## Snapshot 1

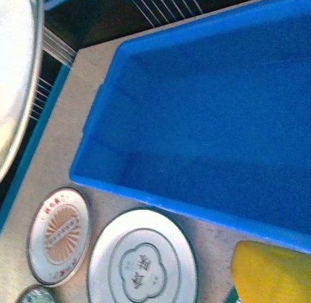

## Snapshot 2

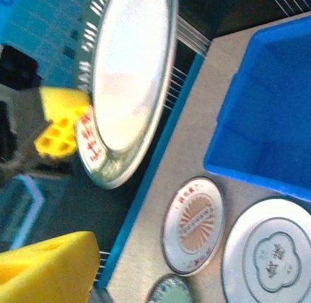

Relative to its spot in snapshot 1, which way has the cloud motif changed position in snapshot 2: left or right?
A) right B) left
A
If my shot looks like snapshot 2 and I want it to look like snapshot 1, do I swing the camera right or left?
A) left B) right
B
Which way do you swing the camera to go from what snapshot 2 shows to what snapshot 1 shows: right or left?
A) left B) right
B
